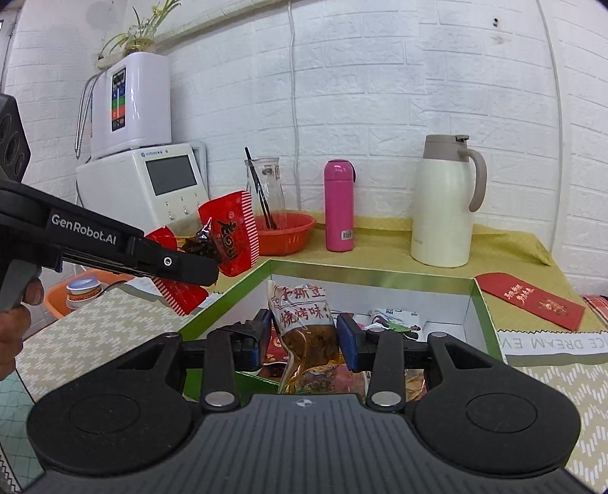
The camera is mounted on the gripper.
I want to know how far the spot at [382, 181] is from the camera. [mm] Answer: About 636 mm
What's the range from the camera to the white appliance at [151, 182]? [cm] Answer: About 62.4 cm
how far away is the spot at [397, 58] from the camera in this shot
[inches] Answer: About 20.6 in
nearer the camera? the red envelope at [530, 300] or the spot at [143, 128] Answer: The red envelope at [530, 300]
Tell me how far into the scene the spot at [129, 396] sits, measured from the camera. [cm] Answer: About 4.8 cm
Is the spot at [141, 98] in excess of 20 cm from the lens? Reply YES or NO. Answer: YES
